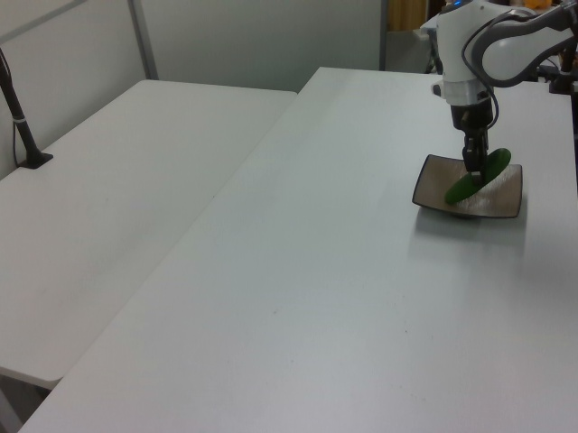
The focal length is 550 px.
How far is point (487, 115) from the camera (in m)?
1.045
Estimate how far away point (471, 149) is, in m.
1.053
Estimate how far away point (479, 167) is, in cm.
107.3
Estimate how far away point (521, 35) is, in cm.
85.3
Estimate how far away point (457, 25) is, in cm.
95.9
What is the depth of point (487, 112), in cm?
104.2
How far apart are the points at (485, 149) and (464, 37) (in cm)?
25.5
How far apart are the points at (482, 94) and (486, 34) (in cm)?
14.4
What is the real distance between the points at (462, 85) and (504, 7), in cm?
14.4
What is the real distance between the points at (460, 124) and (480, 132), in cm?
5.2
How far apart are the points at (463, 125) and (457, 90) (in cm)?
7.5
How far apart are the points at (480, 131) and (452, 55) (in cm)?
18.2
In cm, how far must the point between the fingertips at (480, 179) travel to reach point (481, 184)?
3.2
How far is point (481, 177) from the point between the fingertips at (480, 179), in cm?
3.3
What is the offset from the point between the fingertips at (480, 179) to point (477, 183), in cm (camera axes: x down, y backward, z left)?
1.1, 2.7, 1.7
